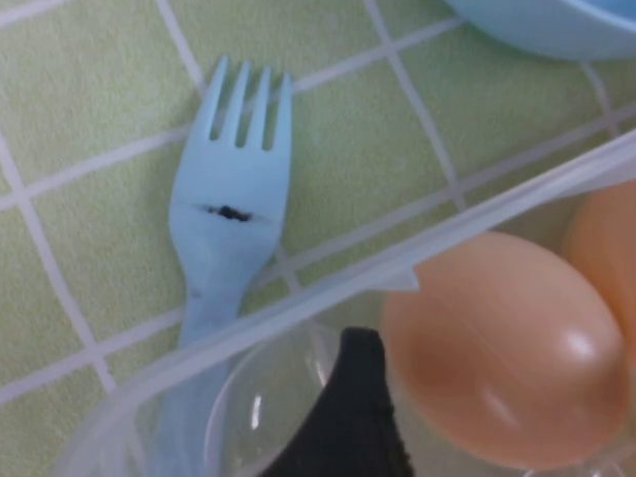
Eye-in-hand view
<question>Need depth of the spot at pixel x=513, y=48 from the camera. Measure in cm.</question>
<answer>16.6 centimetres.</answer>
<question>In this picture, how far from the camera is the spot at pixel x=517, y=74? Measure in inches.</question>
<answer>6.4 inches.</answer>
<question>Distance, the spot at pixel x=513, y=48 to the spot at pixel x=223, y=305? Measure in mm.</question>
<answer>101 millimetres.</answer>
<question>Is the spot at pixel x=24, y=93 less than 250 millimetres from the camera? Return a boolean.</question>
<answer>True</answer>
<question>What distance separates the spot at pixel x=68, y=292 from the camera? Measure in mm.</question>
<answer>149 millimetres.</answer>
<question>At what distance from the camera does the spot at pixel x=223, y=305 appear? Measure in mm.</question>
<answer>148 millimetres.</answer>
